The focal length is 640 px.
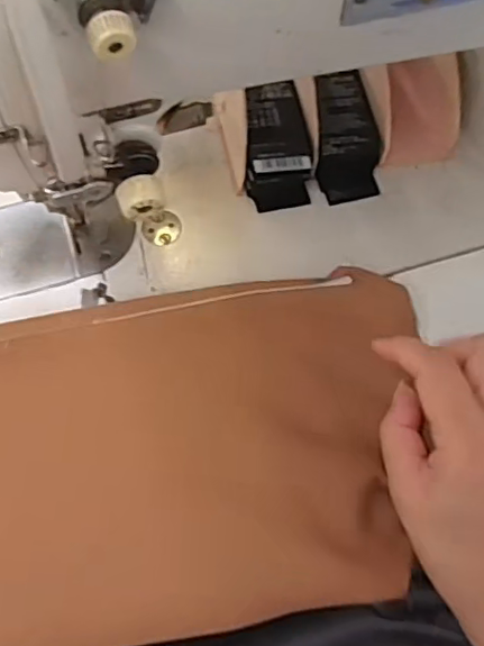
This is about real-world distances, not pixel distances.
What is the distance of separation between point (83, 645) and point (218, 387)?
135mm

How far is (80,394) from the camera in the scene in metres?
0.34

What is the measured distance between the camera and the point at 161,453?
33.9cm

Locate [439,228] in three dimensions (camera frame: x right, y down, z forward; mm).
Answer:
(122, -60, 409)

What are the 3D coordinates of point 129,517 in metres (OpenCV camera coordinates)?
(-0.057, 0.095, 0.328)

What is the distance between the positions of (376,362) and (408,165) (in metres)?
0.14

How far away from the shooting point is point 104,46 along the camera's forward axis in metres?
0.19

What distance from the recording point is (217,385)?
0.35 metres

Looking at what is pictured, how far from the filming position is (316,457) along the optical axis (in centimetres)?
33.8

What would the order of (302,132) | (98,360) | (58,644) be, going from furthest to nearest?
(302,132) > (98,360) > (58,644)

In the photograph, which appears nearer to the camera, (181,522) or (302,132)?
(181,522)

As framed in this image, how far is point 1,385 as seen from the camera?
1.114 feet

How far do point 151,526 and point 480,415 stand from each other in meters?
0.16

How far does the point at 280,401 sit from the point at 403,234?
139 mm

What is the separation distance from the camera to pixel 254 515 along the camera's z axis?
0.33 m

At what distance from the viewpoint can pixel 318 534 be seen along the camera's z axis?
326mm

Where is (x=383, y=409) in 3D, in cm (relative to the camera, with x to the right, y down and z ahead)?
(7.4, 4.4, 35.8)

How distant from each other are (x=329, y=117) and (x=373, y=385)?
167 mm

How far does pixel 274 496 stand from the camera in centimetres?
33.1

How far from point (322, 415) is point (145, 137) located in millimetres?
170

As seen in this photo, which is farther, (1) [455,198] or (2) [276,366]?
(1) [455,198]

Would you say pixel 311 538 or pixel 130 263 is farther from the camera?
pixel 130 263

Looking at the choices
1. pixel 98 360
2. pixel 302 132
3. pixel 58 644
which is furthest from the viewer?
pixel 302 132
